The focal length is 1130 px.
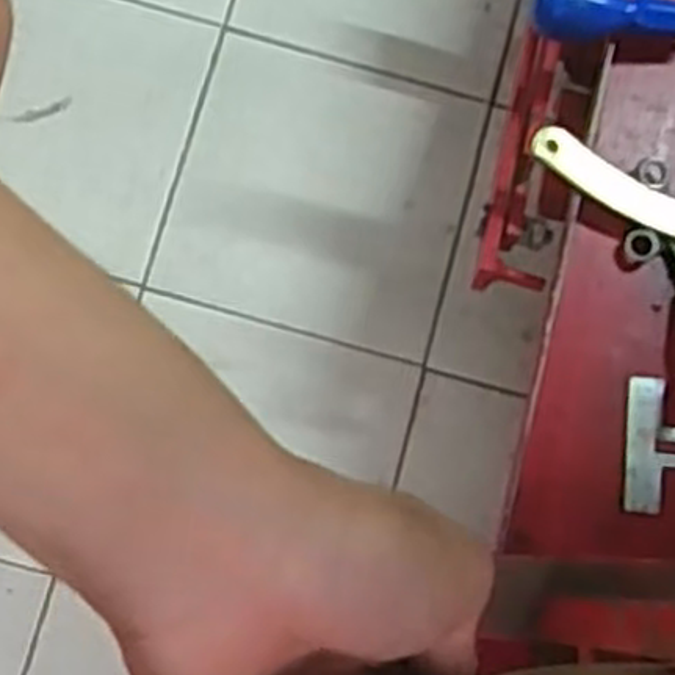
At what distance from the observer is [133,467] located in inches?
9.45

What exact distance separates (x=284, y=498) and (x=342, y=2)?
2.062 ft

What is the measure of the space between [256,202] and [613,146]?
0.262 meters

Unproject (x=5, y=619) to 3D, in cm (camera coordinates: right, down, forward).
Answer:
(-21.2, 18.0, 71.5)

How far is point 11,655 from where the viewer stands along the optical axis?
711mm

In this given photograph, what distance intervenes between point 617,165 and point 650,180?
0.019m

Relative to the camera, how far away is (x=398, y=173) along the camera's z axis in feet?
2.617

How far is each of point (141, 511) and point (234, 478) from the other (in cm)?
2.1

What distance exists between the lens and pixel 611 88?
24.97 inches

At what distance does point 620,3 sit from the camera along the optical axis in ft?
1.974

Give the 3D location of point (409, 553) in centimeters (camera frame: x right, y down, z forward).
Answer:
(1.6, 4.9, 25.5)

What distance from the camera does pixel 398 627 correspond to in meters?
0.261

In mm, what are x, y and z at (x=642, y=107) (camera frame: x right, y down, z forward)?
(167, -126, 628)

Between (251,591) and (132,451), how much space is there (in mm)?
40

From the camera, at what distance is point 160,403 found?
0.803 ft

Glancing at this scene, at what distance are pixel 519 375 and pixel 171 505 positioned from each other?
551 millimetres

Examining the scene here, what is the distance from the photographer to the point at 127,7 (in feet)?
2.641

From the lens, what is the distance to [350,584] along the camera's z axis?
25.1 cm

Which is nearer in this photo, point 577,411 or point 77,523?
point 77,523

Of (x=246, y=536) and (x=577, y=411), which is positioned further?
(x=577, y=411)
